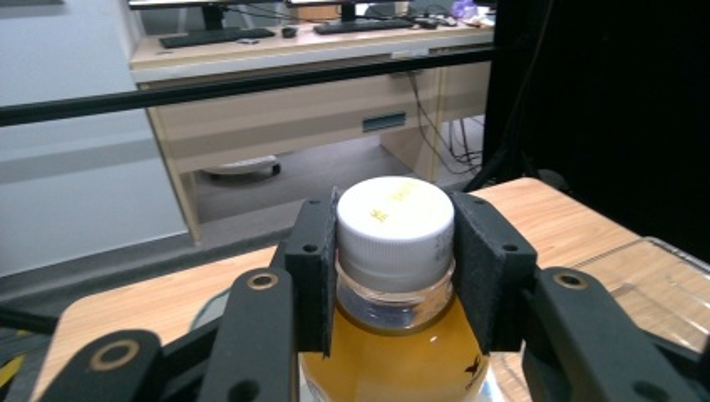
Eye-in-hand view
87 centimetres — is pixel (347,22) closer than that to the camera? True or false? Answer: False.
For this image, determine the depth of pixel (89,74). Answer: 111.1 centimetres.
Depth estimate for pixel (104,20), please. Answer: 106.7 centimetres.
What's the depth of pixel (272,144) in this frame? Answer: 150.6 centimetres.
I'm checking: pixel (404,37) further than 100 centimetres from the camera? True or false? Answer: True.
Tell me how far into the scene pixel (54,19) sits, measured from the camera. Answer: 102.1 centimetres.
Could you check if pixel (154,67) is closer to the camera than 200 centimetres? True or false? Answer: True.
